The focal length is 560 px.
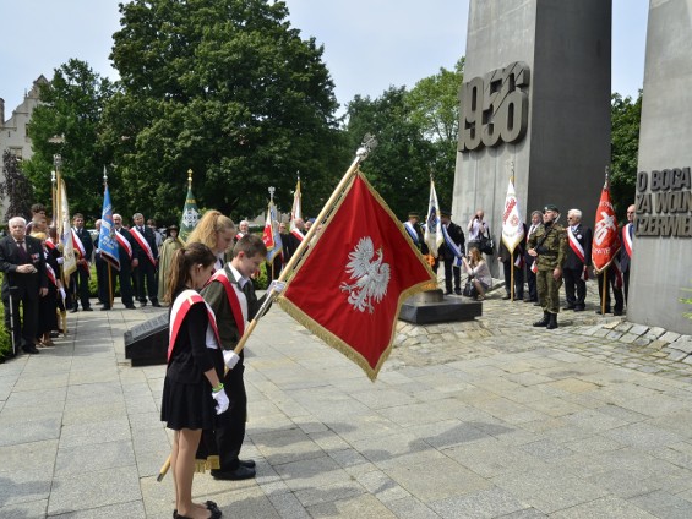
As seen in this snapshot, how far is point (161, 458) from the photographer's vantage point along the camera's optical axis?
14.9 feet

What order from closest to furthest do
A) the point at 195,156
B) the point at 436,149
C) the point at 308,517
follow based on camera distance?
the point at 308,517, the point at 195,156, the point at 436,149

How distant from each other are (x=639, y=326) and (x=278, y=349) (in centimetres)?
576

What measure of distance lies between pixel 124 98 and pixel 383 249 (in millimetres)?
29315

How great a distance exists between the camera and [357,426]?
17.3 feet

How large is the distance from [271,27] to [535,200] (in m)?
24.0

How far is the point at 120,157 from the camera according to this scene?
32824mm

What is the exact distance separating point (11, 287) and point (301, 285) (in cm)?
591

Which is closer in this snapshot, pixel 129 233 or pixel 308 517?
pixel 308 517

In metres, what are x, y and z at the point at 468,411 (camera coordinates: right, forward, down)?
(1.24, 5.67, 1.55)

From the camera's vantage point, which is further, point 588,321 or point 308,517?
point 588,321

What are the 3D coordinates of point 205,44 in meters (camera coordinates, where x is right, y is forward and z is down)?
(-7.34, 29.18, -11.20)

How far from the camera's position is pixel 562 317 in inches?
433

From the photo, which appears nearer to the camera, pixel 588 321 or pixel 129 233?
pixel 588 321

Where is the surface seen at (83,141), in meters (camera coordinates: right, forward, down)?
(-18.65, 39.92, -8.41)

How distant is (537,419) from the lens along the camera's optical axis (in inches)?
213

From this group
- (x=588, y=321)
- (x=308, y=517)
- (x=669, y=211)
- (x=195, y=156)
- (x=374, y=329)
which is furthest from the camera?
(x=195, y=156)

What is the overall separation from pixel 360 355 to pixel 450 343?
4323mm

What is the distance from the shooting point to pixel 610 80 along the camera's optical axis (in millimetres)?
14852

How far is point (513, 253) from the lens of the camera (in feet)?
44.9

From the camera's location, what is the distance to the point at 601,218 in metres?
10.9

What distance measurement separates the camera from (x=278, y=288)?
419 centimetres

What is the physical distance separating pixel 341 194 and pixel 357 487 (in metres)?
2.36
